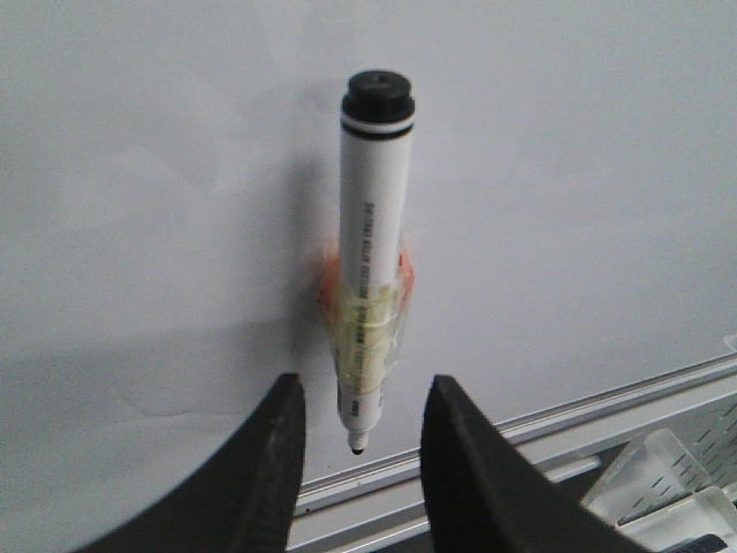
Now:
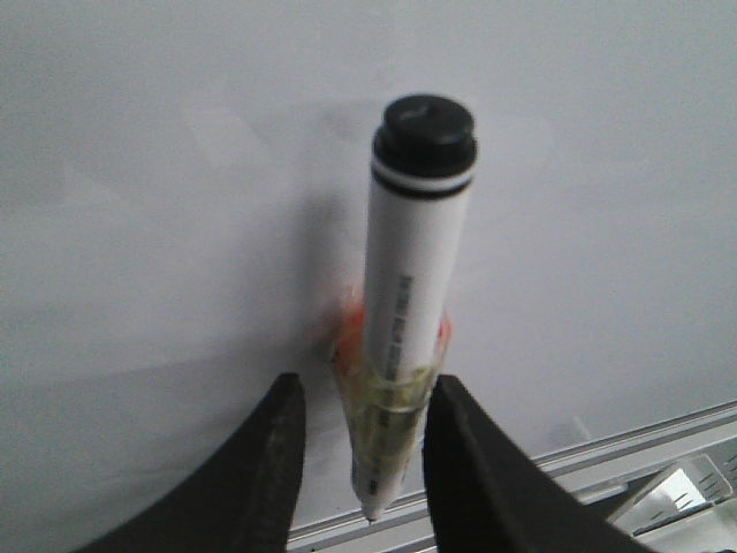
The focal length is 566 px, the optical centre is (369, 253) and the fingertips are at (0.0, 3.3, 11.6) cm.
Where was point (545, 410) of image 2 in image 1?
[505, 370]
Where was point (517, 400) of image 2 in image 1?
[479, 357]
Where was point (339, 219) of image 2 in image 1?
[319, 177]
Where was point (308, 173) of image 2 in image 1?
[293, 138]
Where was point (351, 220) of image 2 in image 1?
[329, 178]
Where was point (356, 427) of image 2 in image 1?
[339, 353]
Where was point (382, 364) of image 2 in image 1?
[356, 284]
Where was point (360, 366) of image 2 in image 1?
[339, 293]
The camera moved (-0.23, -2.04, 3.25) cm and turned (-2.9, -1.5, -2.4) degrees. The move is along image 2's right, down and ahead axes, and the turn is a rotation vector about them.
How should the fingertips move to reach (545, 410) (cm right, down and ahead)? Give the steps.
Match in image 1: (505, 370)
Lens distortion: small
Without the rotation = (505, 370) rotated by (2.9, 1.5, 2.4) degrees = (515, 347)
Shift in y = 347 − 410 = -63 px
Pixels from centre = 347 − 253 = 94 px
Depth = (focal length × move down − pixels from centre × move ahead) / shift = (566 × (-2.04) − 94 × 3.25) / (-63) = (-1154.64 − 305.5) / (-63) = -1460.14 / (-63) = 23.2 cm
Right of the camera = (x − centre x) × depth / focal length = (545 − 369) × 23.2 / 566 = 7.2 cm
Down from the camera = (y − centre y) × depth / focal length = (410 − 253) × 23.2 / 566 = 6.4 cm
From the fingertips = (right, down, depth) − fingertips = (7.2, 6.4, 23.2) − (0.0, 3.3, 11.6) = (7.2, 3.1, 11.6) cm
Between the fingers? no
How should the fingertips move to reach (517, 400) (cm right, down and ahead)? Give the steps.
Match in image 1: (479, 357)
Lens distortion: small
Without the rotation = (479, 357) rotated by (2.9, 1.5, 2.4) degrees = (490, 333)
Shift in y = 333 − 400 = -67 px
Pixels from centre = 333 − 253 = 80 px
Depth = (focal length × move down − pixels from centre × move ahead) / shift = (566 × (-2.04) − 80 × 3.25) / (-67) = (-1154.64 − 260) / (-67) = -1414.64 / (-67) = 21.1 cm
Right of the camera = (x − centre x) × depth / focal length = (517 − 369) × 21.1 / 566 = 5.5 cm
Down from the camera = (y − centre y) × depth / focal length = (400 − 253) × 21.1 / 566 = 5.5 cm
From the fingertips = (right, down, depth) − fingertips = (5.5, 5.5, 21.1) − (0.0, 3.3, 11.6) = (5.5, 2.2, 9.5) cm
Between the fingers? no
